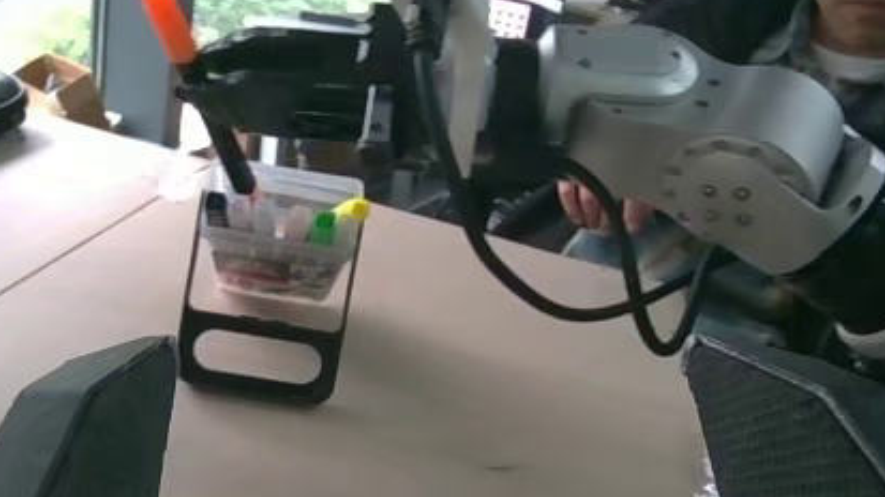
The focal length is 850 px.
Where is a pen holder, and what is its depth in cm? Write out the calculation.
Position in the image: (277, 281)
Opposite edges: (189, 269), (350, 296)
Size in the image = sqrt((350 - 189)**2 + (296 - 269)**2) = 163 px
True size ~ 8.0 cm
Distance = focal length * true size / size in the image = 850 * 8.0 / 163 = 41.7 cm
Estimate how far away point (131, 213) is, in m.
0.572
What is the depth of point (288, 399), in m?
0.406
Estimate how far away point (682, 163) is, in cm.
29.8
